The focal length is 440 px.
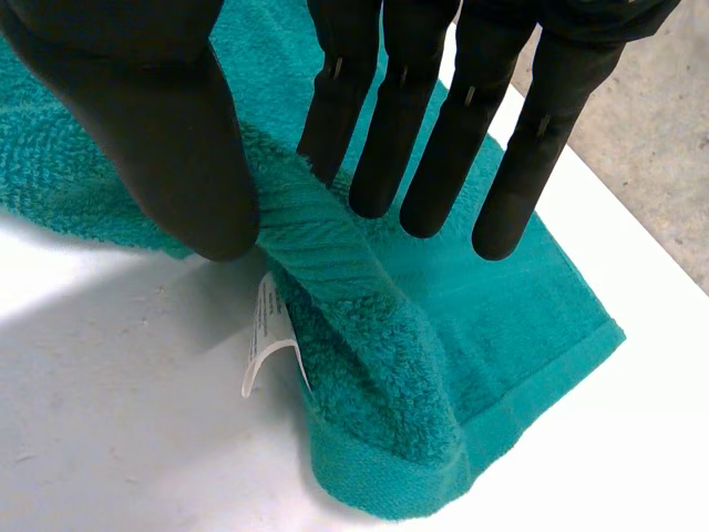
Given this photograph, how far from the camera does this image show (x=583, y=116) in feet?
1.78

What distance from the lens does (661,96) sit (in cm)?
48.9

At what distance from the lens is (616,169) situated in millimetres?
543

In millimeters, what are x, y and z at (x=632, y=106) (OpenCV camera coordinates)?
(331, -183, 508)

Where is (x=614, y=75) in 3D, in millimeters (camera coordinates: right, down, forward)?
(309, -218, 506)

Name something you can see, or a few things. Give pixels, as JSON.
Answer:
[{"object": "white label", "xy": [267, 333]}]

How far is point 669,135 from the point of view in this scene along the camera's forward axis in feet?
1.64

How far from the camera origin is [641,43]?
47.9 cm

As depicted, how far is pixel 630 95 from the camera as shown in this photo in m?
0.51

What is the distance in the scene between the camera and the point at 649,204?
53.6cm

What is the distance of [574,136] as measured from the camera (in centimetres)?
55.8
